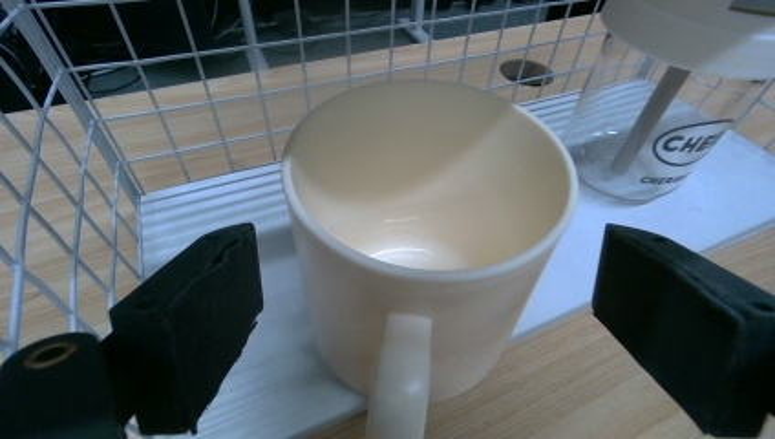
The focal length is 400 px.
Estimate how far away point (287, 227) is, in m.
0.21
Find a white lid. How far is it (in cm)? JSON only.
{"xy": [708, 39], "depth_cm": 15.1}
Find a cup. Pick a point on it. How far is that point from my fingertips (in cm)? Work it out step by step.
Where the fingertips would meet: pixel (421, 246), depth ~ 11.4 cm
Cup: pixel (428, 174), depth ~ 16.3 cm
Ahead = object depth - fingertip depth = 16.3 - 11.4 = 4.9 cm
Right of the fingertips ~ 0.7 cm
Down from the fingertips ~ -2.6 cm
Distance = sqrt(ahead**2 + right**2 + down**2) = sqrt(4.9**2 + 0.7**2 + (-2.6)**2) = 5.6 cm
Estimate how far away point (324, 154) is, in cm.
13.4
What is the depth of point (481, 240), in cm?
16.5
